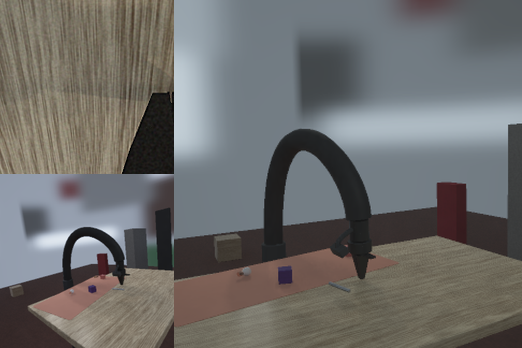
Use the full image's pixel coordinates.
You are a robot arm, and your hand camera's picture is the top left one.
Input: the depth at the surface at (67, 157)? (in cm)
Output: 14.2
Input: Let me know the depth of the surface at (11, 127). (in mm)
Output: 136
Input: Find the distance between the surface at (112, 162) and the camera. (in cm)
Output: 14.0
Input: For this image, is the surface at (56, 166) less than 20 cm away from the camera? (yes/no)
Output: Yes
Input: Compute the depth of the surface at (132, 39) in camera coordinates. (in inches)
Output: 3.8
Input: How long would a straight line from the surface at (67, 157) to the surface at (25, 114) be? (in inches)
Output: 1.3
